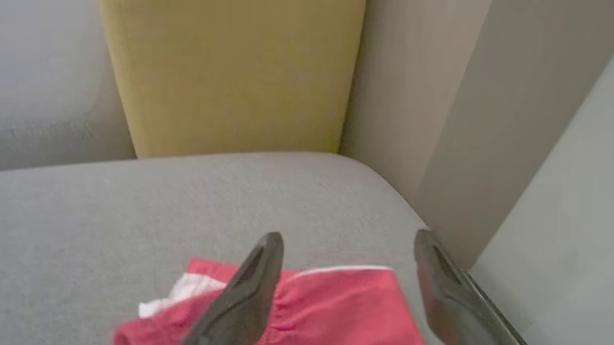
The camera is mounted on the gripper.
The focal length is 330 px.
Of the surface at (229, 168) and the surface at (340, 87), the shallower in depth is the surface at (229, 168).
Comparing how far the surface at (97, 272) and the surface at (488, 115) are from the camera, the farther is the surface at (488, 115).
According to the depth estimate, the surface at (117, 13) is 396 mm from the camera.
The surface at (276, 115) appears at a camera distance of 468 mm.
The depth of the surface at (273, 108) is 461 mm.
